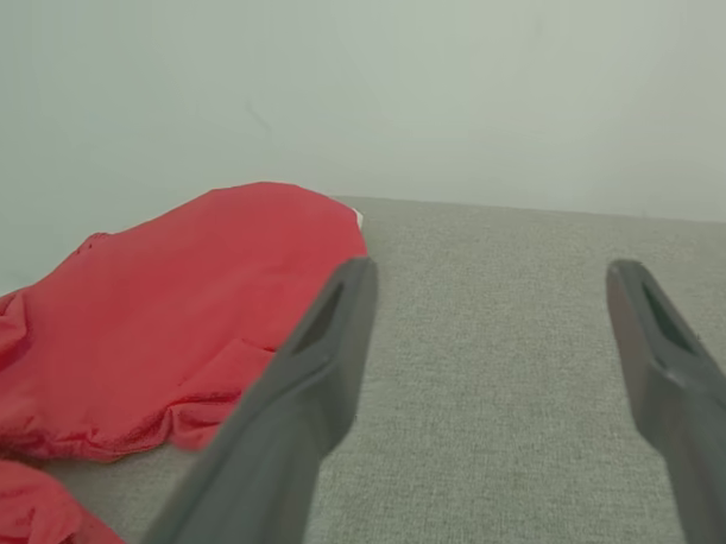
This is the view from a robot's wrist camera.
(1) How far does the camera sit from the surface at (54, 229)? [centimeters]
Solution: About 84.8 cm
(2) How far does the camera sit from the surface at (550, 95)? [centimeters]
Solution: About 60.1 cm
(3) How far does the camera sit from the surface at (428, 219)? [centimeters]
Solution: About 46.5 cm
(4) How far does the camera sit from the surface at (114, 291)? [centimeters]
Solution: About 37.3 cm
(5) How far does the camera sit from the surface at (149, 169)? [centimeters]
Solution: About 76.8 cm
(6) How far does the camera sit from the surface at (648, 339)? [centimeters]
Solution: About 8.0 cm
